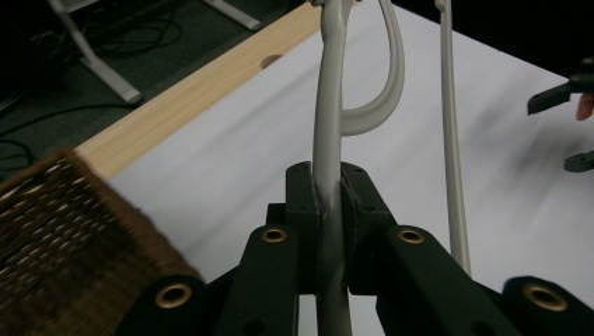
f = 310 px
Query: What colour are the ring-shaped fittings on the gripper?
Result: They are a brassy gold colour.
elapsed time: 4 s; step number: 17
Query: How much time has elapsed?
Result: 4 seconds have elapsed.
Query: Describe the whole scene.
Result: A dark gripper holds a pale, curved tube-like object above a table with a white surface and a wooden edge. A brown woven item sits at the lower left, and part of another dark tool shows at the right. Cables and light-coloured metal legs can be seen on the dark floor beyond the table.
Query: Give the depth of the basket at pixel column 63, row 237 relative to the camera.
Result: 274 mm.
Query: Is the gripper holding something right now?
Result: Yes, a pale tube-like object is held between its jaws.
